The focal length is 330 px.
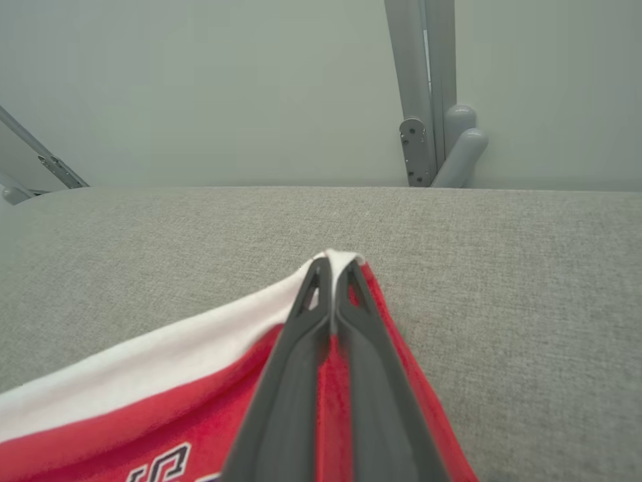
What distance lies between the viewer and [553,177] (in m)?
0.463

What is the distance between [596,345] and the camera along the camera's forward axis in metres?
0.124

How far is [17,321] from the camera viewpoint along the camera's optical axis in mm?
232

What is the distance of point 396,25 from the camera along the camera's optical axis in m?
0.371

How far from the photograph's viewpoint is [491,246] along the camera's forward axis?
17.2cm

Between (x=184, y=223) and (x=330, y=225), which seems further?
(x=184, y=223)

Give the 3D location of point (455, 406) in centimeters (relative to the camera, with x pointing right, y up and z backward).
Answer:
(5.1, -6.2, -12.3)

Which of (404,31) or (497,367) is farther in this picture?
(404,31)

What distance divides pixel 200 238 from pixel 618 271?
0.802ft

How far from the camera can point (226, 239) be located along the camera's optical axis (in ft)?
0.772

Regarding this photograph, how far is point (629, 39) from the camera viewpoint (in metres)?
0.311

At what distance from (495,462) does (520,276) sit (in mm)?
83

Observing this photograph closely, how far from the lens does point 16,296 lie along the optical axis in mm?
254

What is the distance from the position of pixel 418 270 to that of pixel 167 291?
0.504 ft

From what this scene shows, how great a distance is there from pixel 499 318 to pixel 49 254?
35.1cm

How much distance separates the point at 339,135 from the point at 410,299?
40.2cm

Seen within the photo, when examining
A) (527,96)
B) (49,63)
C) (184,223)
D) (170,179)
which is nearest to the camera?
(184,223)

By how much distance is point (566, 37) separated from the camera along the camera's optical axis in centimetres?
33.1

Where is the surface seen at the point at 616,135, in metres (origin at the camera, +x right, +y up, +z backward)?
(0.363, 0.129, -0.388)

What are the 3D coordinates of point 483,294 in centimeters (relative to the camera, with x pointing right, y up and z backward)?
(7.6, -2.5, -15.3)

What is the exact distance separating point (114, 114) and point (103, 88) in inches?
2.20

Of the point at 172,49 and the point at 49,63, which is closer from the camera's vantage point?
the point at 172,49

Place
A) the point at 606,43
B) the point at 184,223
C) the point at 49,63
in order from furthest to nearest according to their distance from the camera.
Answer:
the point at 49,63
the point at 606,43
the point at 184,223
